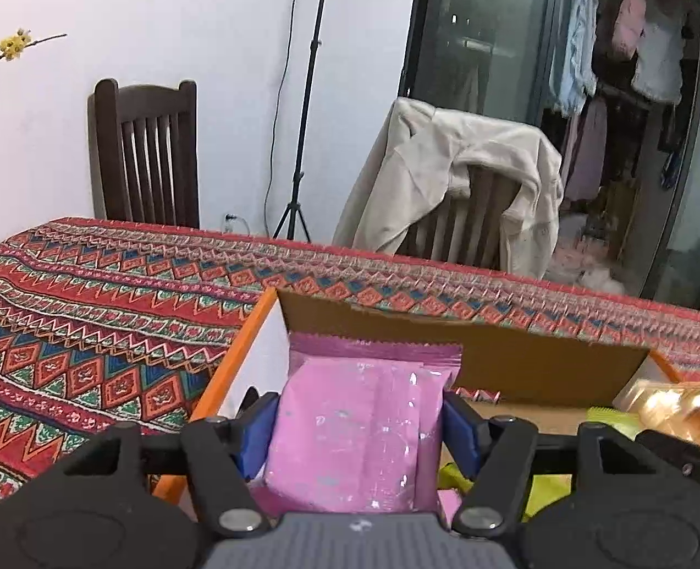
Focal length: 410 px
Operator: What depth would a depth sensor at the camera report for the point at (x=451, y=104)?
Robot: The point at (x=451, y=104) sits about 1807 millimeters away.
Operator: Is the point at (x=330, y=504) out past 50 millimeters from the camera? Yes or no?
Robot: Yes
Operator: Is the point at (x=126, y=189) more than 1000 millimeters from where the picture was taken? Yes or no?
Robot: No
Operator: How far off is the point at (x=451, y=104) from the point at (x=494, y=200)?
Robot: Just about 975 millimeters.
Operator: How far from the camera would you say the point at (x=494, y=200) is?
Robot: About 1073 millimeters from the camera.
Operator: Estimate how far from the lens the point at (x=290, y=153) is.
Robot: The depth is 1653 millimeters.
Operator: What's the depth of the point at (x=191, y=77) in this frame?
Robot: The point at (x=191, y=77) sits about 929 millimeters away.
